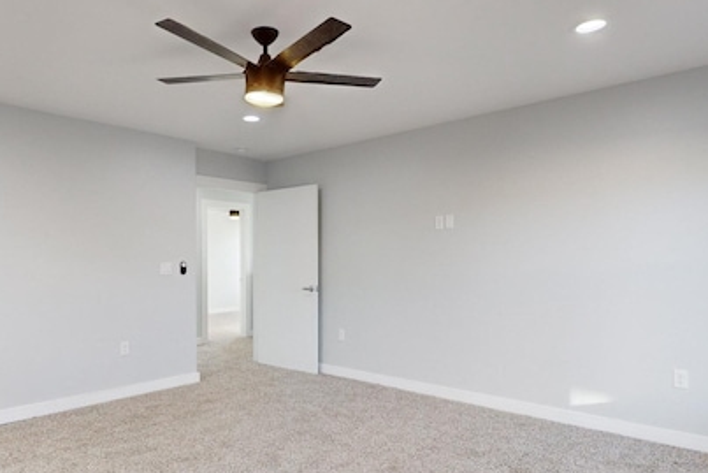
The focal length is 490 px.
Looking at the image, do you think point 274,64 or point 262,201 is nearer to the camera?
point 274,64

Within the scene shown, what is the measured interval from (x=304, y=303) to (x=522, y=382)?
2.43m

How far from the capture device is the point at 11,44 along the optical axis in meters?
2.72

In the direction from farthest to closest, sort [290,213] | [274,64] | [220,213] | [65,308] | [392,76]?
[220,213] → [290,213] → [65,308] → [392,76] → [274,64]

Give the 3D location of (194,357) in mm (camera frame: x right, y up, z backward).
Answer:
(-1642, -1249, -4905)

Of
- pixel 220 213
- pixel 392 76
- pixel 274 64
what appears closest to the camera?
pixel 274 64

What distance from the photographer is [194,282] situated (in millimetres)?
4986

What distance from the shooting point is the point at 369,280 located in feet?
16.4

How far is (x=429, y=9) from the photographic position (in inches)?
96.5

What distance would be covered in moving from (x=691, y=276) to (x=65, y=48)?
13.4 feet

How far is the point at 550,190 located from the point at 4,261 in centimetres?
427

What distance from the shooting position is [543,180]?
12.8ft

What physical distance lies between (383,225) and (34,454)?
3362 millimetres

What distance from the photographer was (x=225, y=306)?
34.4 feet

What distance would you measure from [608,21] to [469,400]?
2998 millimetres

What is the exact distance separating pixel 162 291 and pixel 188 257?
0.44m

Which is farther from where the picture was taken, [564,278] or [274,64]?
[564,278]

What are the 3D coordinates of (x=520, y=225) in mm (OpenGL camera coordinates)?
(1341, 76, -4009)

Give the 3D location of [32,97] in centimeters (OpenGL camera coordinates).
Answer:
(-240, 103, -361)

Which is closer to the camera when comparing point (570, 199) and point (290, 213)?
point (570, 199)

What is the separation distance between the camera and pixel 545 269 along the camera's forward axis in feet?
12.7

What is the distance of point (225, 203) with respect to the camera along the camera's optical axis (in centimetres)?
782

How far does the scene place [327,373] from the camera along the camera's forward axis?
524cm
